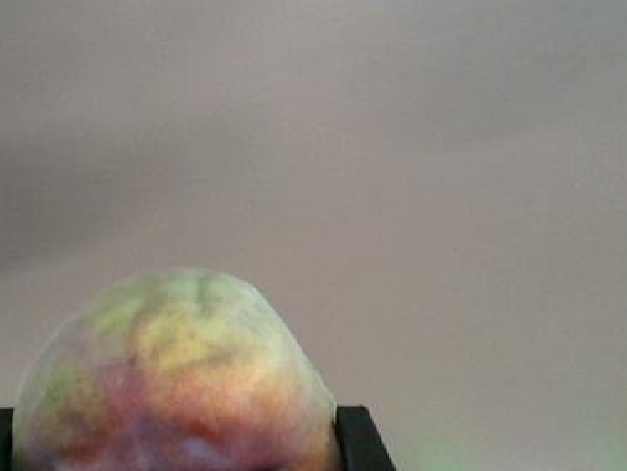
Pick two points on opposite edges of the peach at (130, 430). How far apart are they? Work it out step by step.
Physical size ≈ 6.8 cm
Edges: (14, 430), (331, 430)
Size in the image = 331 − 14 = 317 px
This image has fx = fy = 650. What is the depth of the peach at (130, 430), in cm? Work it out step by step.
Depth = focal length × physical size ÷ size in the image = 650 × 6.8 ÷ 317 = 13.9 cm
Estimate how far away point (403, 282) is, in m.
0.408
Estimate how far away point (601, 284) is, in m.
0.421
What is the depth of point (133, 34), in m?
0.317
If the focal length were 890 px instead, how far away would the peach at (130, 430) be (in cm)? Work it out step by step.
Depth = focal length × physical size ÷ size in the image = 890 × 6.8 ÷ 317 = 19.1 cm
